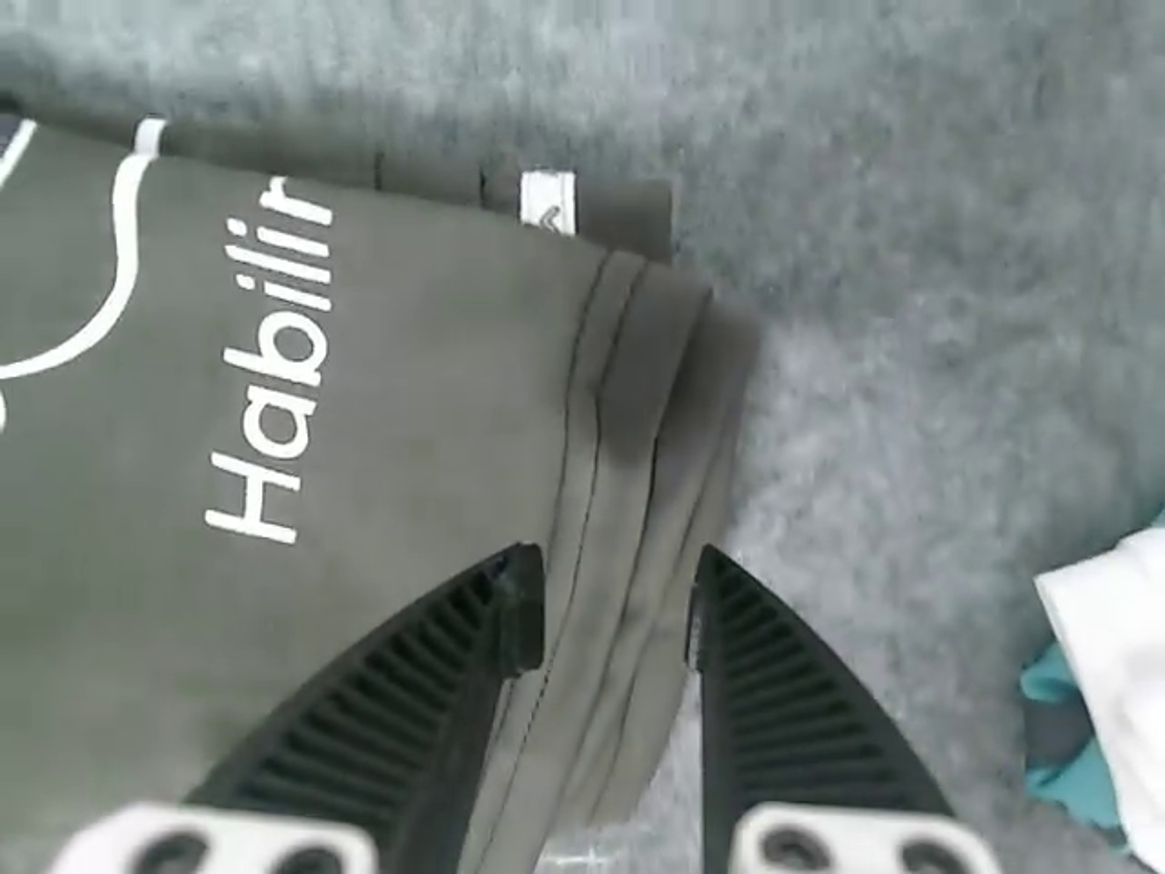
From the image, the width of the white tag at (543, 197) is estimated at 12 mm.
